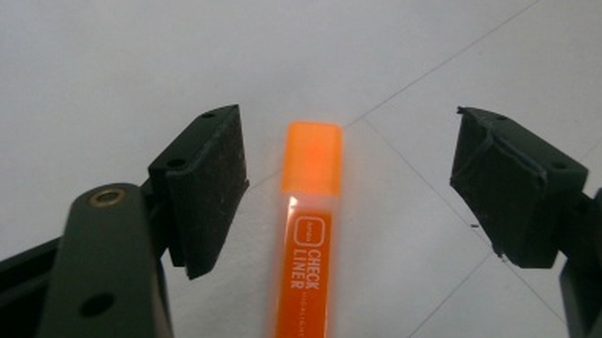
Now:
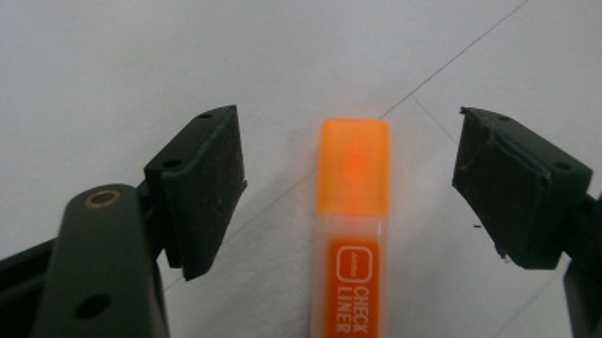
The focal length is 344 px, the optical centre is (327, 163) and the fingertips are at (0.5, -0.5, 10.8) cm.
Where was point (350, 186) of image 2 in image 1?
[309, 172]
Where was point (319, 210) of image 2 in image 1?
[283, 190]
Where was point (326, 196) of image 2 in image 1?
[289, 179]
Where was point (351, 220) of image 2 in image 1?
[309, 197]
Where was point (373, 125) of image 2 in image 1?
[329, 128]
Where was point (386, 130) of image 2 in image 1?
[340, 133]
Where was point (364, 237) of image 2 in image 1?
[319, 211]
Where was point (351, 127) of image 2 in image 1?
[312, 128]
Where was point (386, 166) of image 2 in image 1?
[339, 159]
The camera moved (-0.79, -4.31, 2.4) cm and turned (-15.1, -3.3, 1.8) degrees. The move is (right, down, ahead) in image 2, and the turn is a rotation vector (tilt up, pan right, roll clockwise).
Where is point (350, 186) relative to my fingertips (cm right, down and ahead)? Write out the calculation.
Match in image 1: (309, 172)
Lens distortion: small
Without the rotation = (309, 172) rotated by (15.1, 3.3, -1.8) degrees = (328, 80)
Parallax in y = 80 - 186 = -106 px
Pixels from centre = 80 - 163 = -83 px
Depth = (focal length * move down - pixels from centre * move ahead) / parallax = (344 * (-4.31) - (-83) * 2.4) / (-106) = (-1482.64 - (-199.2)) / (-106) = -1283.44 / (-106) = 12.1 cm
Right of the camera = (x - centre x) * depth / focal length = (350 - 327) * 12.1 / 344 = 0.8 cm
Down from the camera = (y - centre y) * depth / focal length = (186 - 163) * 12.1 / 344 = 0.8 cm
Offset = (right, down, depth) - fingertips = (0.8, 0.8, 12.1) - (0.5, -0.5, 10.8) = (0.3, 1.3, 1.3) cm
Is that point where the fingertips would close? maybe
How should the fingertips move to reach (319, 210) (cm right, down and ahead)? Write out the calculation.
Match in image 1: (283, 190)
Lens distortion: small
Without the rotation = (283, 190) rotated by (15.1, 3.3, -1.8) degrees = (302, 100)
Parallax in y = 100 - 210 = -110 px
Pixels from centre = 100 - 163 = -63 px
Depth = (focal length * move down - pixels from centre * move ahead) / parallax = (344 * (-4.31) - (-63) * 2.4) / (-110) = (-1482.64 - (-151.2)) / (-110) = -1331.44 / (-110) = 12.1 cm
Right of the camera = (x - centre x) * depth / focal length = (319 - 327) * 12.1 / 344 = -0.3 cm
Down from the camera = (y - centre y) * depth / focal length = (210 - 163) * 12.1 / 344 = 1.7 cm
Offset = (right, down, depth) - fingertips = (-0.3, 1.7, 12.1) - (0.5, -0.5, 10.8) = (-0.8, 2.2, 1.3) cm
Is that point where the fingertips would close? no
